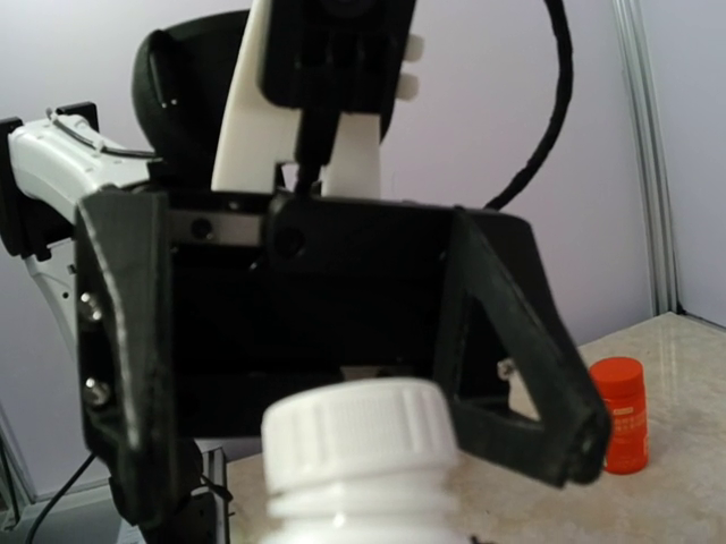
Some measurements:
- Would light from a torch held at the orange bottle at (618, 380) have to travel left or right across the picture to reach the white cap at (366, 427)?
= left
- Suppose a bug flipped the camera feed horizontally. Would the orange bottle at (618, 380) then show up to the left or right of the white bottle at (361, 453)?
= left
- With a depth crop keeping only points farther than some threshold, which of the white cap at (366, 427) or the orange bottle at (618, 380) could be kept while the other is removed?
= the orange bottle
